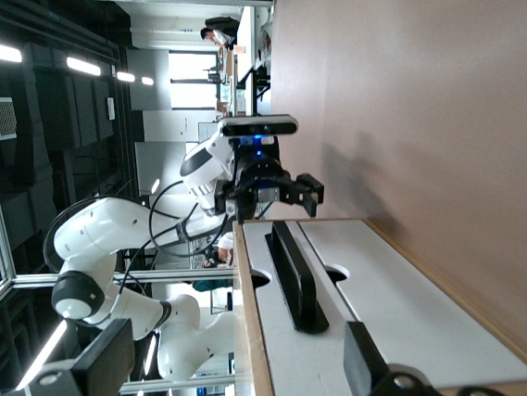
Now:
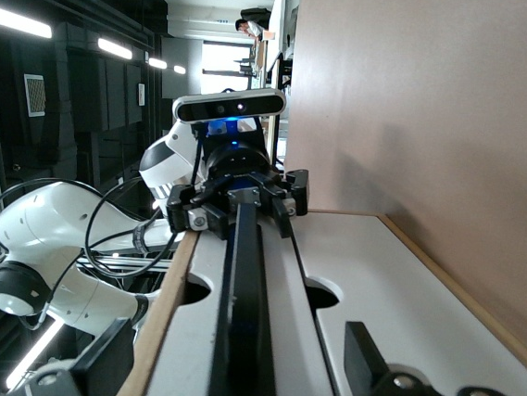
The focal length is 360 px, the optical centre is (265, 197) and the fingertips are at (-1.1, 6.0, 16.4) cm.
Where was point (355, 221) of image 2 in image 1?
[347, 224]
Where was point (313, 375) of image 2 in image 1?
[343, 313]
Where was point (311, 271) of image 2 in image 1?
[326, 260]
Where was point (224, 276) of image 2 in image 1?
[276, 268]
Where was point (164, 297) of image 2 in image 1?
[245, 283]
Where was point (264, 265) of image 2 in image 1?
[301, 254]
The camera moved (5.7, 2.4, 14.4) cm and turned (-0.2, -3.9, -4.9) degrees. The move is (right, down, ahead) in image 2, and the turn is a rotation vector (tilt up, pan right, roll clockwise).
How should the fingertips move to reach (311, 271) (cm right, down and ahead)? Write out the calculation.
In image 1: (326, 260)
Lens distortion: small
Corrected for the turn = (326, 260) rotated by (0.2, 3.9, 4.9) degrees = (346, 266)
Parallax in x = 346 - 311 = 35 px
Pixels from centre = 346 - 265 = 81 px
Depth = (focal length * move right - pixels from centre * move ahead) / parallax = (360 * 5.7 - 81 * 14.4) / 35 = (2052 - 1166.4) / 35 = 885.6 / 35 = 25.3 cm
Right of the camera = (x - centre x) * depth / focal length = (311 - 265) * 25.3 / 360 = 3.2 cm
Down from the camera = (y - centre y) * depth / focal length = (271 - 197) * 25.3 / 360 = 5.2 cm
Offset = (right, down, depth) - fingertips = (3.2, 5.2, 25.3) - (-1.1, 6.0, 16.4) = (4.3, -0.8, 8.9) cm
Between the fingers? no
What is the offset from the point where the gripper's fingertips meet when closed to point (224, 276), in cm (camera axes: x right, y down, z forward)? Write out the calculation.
In image 1: (276, 268)
Lens distortion: small
Corrected for the turn = (276, 268) rotated by (0.2, 3.9, 4.9) degrees = (294, 269)
Parallax in x = 294 - 224 = 70 px
Pixels from centre = 294 - 265 = 29 px
Depth = (focal length * move right - pixels from centre * move ahead) / parallax = (360 * 5.7 - 29 * 14.4) / 70 = (2052 - 417.6) / 70 = 1634.4 / 70 = 23.3 cm
Right of the camera = (x - centre x) * depth / focal length = (224 - 265) * 23.3 / 360 = -2.7 cm
Down from the camera = (y - centre y) * depth / focal length = (276 - 197) * 23.3 / 360 = 5.1 cm
Offset = (right, down, depth) - fingertips = (-2.7, 5.1, 23.3) - (-1.1, 6.0, 16.4) = (-1.6, -0.9, 6.9) cm
Between the fingers? no
